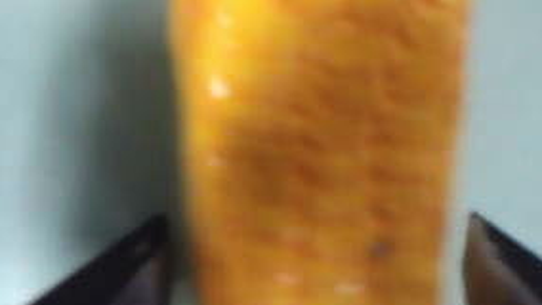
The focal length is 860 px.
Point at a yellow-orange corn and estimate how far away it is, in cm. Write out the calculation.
Pixel: (325, 189)
Endpoints: (184, 182), (451, 182)
Apparent size = 451 - 184 = 267 px
Actual size ≈ 3.4 cm
Distance = focal length · actual size / apparent size = 860 · 3.4 / 267 = 11.0 cm
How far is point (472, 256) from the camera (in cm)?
12.3
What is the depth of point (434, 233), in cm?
10.9
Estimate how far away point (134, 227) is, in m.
0.132
